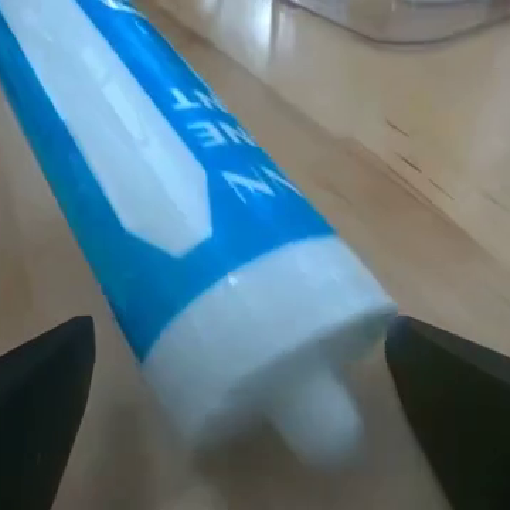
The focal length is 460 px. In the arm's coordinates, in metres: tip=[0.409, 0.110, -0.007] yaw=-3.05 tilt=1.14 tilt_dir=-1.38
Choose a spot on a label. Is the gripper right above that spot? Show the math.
Label: at (231, 211)
Where the gripper would land: (246, 335)
Error right in the image ≈ 0.003 m
Error up in the image ≈ 0.005 m
Image right, in the arm's axes = (cos(yaw), sin(yaw)) = (cos(-3.05), sin(-3.05)) = (-0.996, -0.091)
Image up, in the arm's axes = (-sin(yaw), cos(yaw)) = (0.091, -0.996)
Move = error right × image right + error up × image up = 0.003 × (-0.996, -0.091) + 0.005 × (0.091, -0.996) = (-0.003, -0.005) m
Goal = tip + move = (0.409, 0.110) + (-0.003, -0.005) = (0.406, 0.105) m
Length of the move = √((-0.003)² + (-0.005)²) = 0.006 m
Lined up (within 0.02 m)? 0.006 < 0.02, so yes
